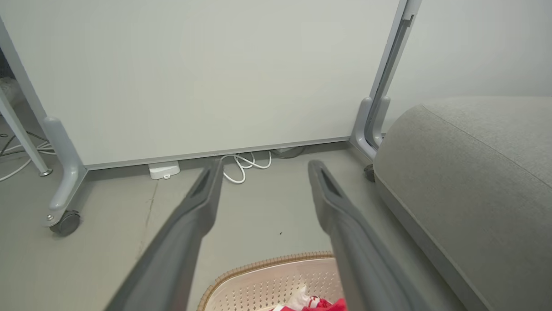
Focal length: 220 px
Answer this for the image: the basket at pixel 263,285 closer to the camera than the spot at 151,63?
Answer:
yes
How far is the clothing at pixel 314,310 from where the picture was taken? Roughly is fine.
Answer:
About 36 cm.
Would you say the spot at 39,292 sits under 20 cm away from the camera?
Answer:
no
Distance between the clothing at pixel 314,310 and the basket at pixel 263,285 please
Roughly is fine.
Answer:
Best guess: 10 cm.
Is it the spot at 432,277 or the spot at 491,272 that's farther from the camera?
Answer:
It would be the spot at 432,277.
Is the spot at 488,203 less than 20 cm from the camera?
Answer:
no
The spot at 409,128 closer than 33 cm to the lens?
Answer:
no
